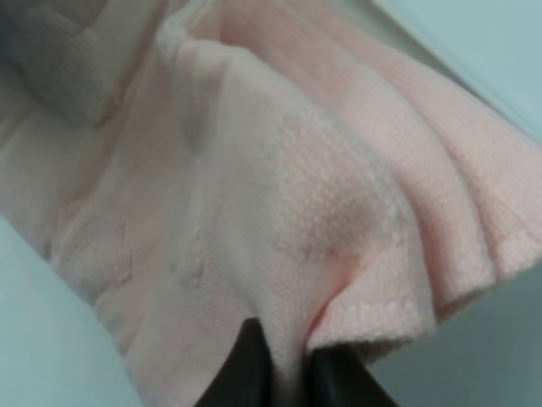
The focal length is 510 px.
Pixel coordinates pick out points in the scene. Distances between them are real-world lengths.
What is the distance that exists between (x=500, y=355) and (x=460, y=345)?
13 millimetres

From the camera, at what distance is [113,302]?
0.183m

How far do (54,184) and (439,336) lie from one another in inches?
5.58

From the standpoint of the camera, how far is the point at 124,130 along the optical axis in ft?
0.588

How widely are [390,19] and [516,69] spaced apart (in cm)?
4.2

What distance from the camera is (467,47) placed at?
0.539 feet

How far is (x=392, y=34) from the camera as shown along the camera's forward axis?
6.59 inches

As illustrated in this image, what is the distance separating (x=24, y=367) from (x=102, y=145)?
9.5cm

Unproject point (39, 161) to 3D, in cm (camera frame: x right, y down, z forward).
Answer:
(-8.2, -1.5, 18.4)

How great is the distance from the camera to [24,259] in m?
0.198

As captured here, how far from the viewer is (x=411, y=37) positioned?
0.166 metres

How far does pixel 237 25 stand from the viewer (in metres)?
0.165

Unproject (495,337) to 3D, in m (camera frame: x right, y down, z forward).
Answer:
(0.072, 0.043, 0.169)

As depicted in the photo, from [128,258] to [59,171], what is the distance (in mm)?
39

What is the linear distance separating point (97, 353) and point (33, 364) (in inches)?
1.12

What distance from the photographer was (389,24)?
167 mm

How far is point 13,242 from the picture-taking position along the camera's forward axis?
19.8 cm

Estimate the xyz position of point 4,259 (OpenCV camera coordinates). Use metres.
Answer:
(-0.103, 0.021, 0.200)
